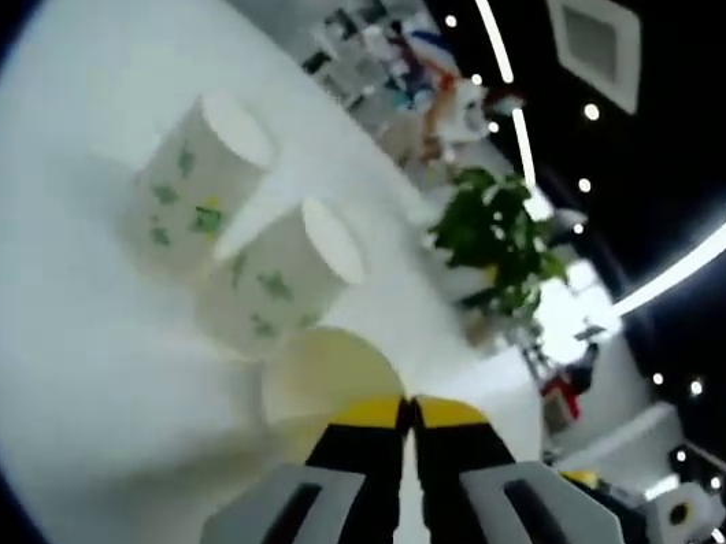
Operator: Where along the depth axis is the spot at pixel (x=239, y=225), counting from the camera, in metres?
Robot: 0.21
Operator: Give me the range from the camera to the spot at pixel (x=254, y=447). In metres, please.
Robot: 0.13
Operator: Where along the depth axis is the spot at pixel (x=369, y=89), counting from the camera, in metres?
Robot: 2.36
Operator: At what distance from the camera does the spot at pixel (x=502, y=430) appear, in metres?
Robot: 0.48
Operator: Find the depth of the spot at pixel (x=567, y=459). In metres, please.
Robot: 3.25
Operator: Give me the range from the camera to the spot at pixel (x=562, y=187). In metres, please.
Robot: 4.41
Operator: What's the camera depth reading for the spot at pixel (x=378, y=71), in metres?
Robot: 2.25
